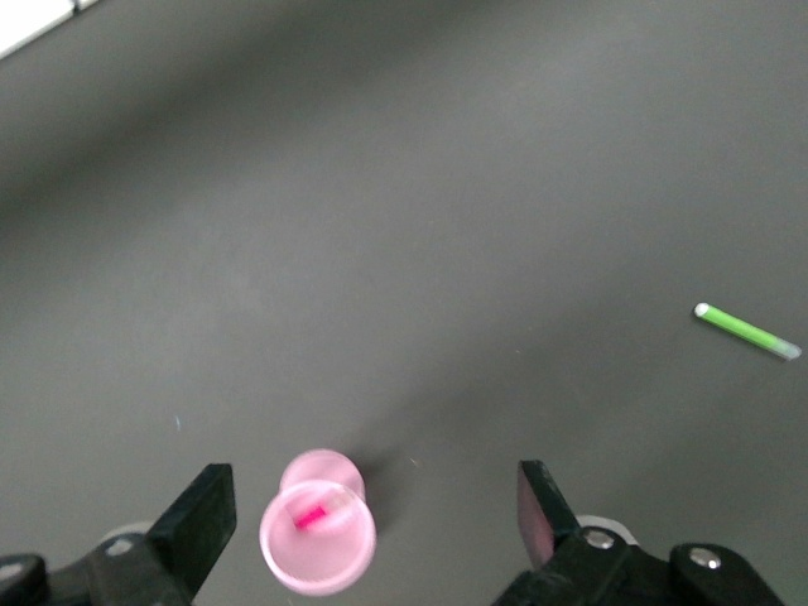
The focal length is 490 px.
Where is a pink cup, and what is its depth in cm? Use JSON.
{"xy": [318, 529], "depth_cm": 47.0}
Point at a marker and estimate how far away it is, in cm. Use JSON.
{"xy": [741, 328], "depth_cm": 53.6}
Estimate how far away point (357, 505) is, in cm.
40.2
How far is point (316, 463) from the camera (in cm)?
46.7
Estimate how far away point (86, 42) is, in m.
0.465
